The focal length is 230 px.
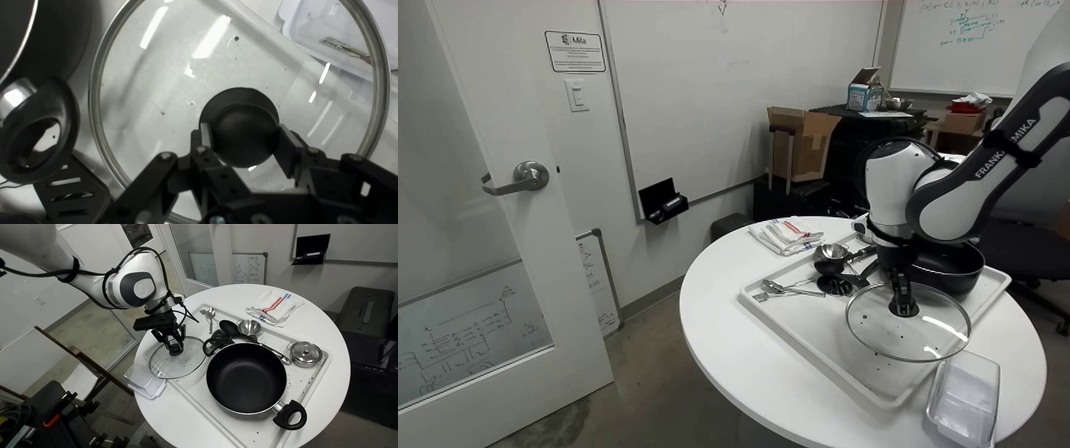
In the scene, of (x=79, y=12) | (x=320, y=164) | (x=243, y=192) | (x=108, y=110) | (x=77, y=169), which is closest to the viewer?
(x=243, y=192)

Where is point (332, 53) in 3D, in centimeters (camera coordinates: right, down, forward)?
(13.8, -6.2, 23.7)

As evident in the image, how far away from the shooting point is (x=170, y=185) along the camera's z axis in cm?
11.4

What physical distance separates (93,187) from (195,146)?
6.40 inches

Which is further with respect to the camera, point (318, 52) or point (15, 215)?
point (15, 215)

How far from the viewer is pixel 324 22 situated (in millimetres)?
237

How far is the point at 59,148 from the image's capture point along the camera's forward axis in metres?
0.16

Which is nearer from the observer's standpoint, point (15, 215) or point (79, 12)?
point (79, 12)

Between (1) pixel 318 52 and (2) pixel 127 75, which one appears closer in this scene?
(1) pixel 318 52

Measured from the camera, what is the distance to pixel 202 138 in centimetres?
14.5

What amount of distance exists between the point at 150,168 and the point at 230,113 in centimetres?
6.9

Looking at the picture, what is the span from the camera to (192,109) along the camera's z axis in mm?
271

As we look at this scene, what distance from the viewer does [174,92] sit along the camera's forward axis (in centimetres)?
27.0

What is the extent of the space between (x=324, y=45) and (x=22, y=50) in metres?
0.27

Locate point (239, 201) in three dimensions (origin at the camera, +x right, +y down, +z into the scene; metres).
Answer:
(0.014, 0.032, 0.083)

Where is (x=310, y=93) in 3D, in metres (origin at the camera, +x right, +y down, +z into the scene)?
(0.127, -0.022, 0.262)

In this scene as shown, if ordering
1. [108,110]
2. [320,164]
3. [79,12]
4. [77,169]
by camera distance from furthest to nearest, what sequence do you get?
1. [108,110]
2. [77,169]
3. [79,12]
4. [320,164]

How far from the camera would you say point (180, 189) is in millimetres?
119

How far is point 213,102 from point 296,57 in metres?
0.13

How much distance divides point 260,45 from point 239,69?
0.04 metres

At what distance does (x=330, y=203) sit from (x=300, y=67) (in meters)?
0.20

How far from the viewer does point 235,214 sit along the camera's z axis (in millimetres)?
76

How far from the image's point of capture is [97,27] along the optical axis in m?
0.27
